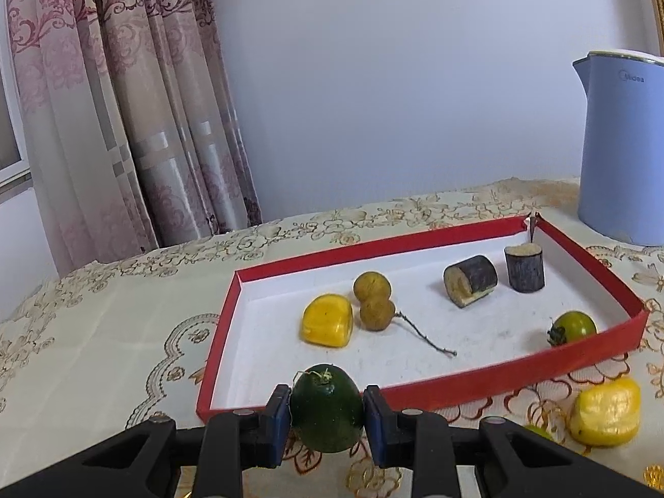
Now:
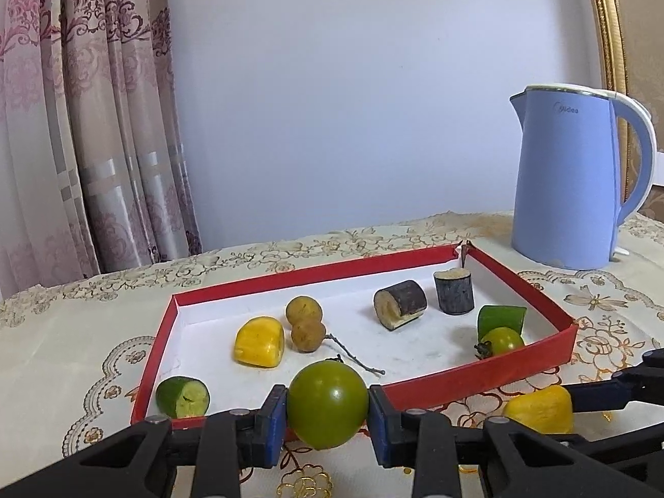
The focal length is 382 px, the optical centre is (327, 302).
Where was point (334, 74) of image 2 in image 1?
[386, 35]
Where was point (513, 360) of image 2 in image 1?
[584, 346]
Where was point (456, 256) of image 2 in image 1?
[525, 228]
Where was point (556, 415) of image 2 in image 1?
[626, 409]
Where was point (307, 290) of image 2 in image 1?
[375, 264]
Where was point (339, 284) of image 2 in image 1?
[408, 257]
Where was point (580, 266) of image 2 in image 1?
[646, 241]
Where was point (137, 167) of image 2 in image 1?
[190, 137]
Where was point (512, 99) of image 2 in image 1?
[575, 65]
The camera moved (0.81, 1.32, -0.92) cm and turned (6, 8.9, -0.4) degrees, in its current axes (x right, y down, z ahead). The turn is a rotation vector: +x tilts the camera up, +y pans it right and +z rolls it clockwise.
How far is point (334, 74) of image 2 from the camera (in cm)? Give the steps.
Match in image 1: (386, 35)
Lens distortion: too large to triangulate
Estimated depth ≈ 97.0 cm
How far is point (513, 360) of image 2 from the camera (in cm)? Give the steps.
Match in image 1: (584, 346)
Lens distortion: too large to triangulate
Estimated depth ≈ 23.0 cm
